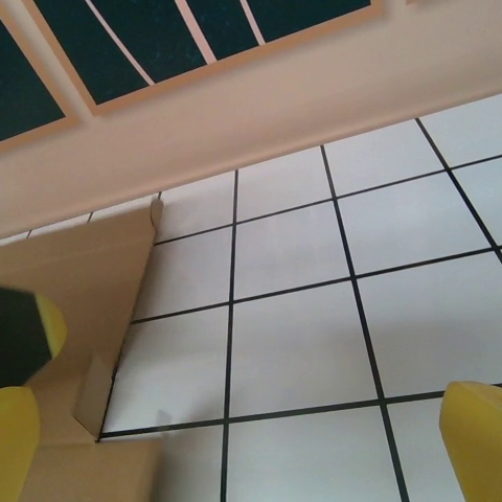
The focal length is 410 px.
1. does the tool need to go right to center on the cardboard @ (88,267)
no
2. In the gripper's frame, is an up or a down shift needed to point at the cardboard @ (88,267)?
down
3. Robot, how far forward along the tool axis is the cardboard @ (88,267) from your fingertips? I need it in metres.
0.331m
